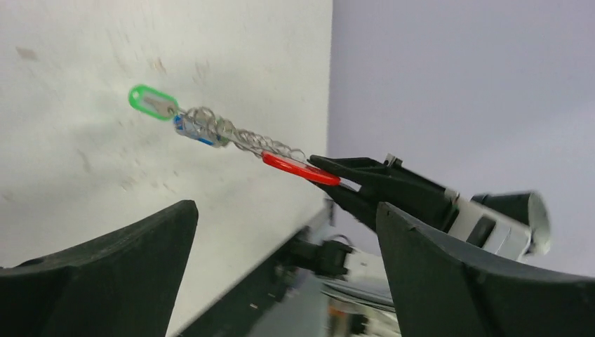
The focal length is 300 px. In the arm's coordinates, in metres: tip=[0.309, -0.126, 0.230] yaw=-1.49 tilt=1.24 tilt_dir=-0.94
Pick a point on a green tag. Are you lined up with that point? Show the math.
Green tag: pixel (149, 101)
Going straight down, the gripper lands at: (16, 152)
Error right in the image ≈ 0.128 m
Error up in the image ≈ 0.023 m
Image right, in the arm's axes = (cos(yaw), sin(yaw)) = (cos(-1.49), sin(-1.49)) = (0.081, -0.997)
Image up, in the arm's axes = (-sin(yaw), cos(yaw)) = (0.997, 0.081)
Move = error right · image right + error up · image up = 0.128 · (0.081, -0.997) + 0.023 · (0.997, 0.081) = (0.033, -0.126) m
Target = tip + move = (0.309, -0.126) + (0.033, -0.126) = (0.342, -0.252) m
Length of the move = √(0.033² + (-0.126)²) = 0.130 m
Lined up (within 0.02 m)? 0.130 ≥ 0.02, so no
